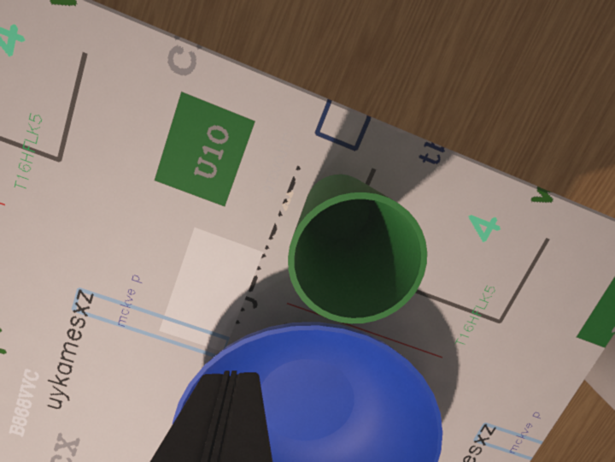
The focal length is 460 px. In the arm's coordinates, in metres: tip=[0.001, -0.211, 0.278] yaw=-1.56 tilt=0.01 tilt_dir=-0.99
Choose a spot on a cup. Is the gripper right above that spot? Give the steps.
Cup: pixel (355, 251)
Going straight down, the gripper lands at: (266, 223)
Offset right in the image ≈ 0.057 m
Offset up in the image ≈ -0.013 m
Image right, in the arm's axes = (cos(yaw), sin(yaw)) = (cos(-1.56), sin(-1.56)) = (0.011, -1.000)
Image up, in the arm's axes = (-sin(yaw), cos(yaw)) = (1.000, 0.011)
Move = offset right × image right + offset up × image up = 0.057 × (0.011, -1.000) + (-0.013) × (1.000, 0.011) = (-0.012, -0.057) m
Goal = tip + move = (0.001, -0.211) + (-0.012, -0.057) = (-0.011, -0.268) m
Length of the move = √((-0.012)² + (-0.057)²) = 0.058 m
Lined up (within 0.02 m)? 0.058 ≥ 0.02, so no
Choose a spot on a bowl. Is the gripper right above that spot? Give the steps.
Bowl: pixel (335, 395)
Going straight down, the gripper lands at: (266, 223)
Offset right in the image ≈ 0.044 m
Offset up in the image ≈ -0.138 m
Image right, in the arm's axes = (cos(yaw), sin(yaw)) = (cos(-1.56), sin(-1.56)) = (0.011, -1.000)
Image up, in the arm's axes = (-sin(yaw), cos(yaw)) = (1.000, 0.011)
Move = offset right × image right + offset up × image up = 0.044 × (0.011, -1.000) + (-0.138) × (1.000, 0.011) = (-0.138, -0.046) m
Goal = tip + move = (0.001, -0.211) + (-0.138, -0.046) = (-0.137, -0.257) m
Length of the move = √((-0.138)² + (-0.046)²) = 0.145 m
Lined up (within 0.02 m)? 0.145 ≥ 0.02, so no
